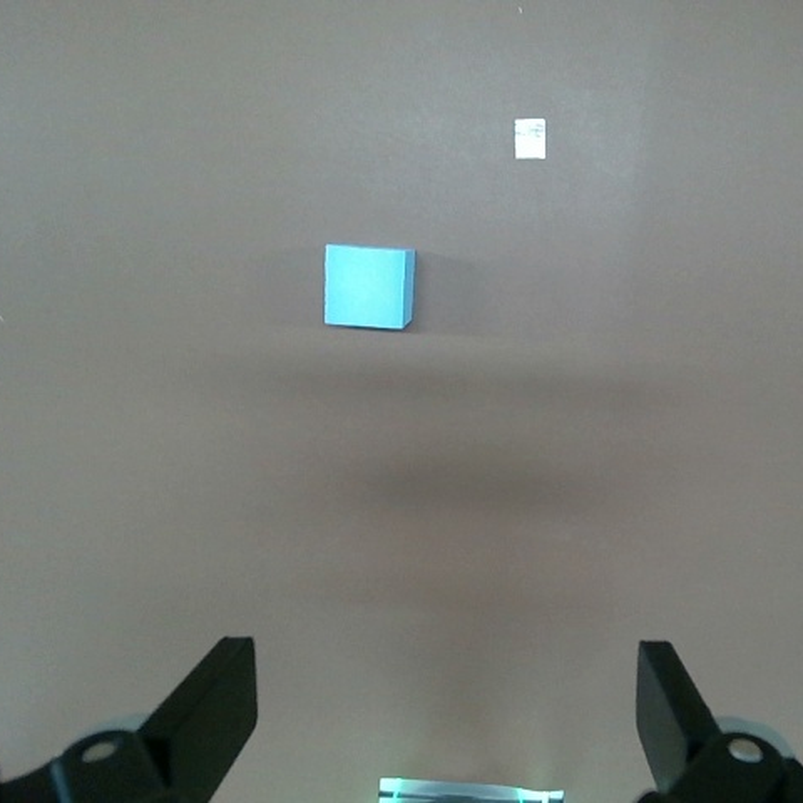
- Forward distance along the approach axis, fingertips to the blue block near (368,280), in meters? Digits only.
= 0.344
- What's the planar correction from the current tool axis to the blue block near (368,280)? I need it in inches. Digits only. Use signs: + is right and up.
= (-3.3, 5.2)
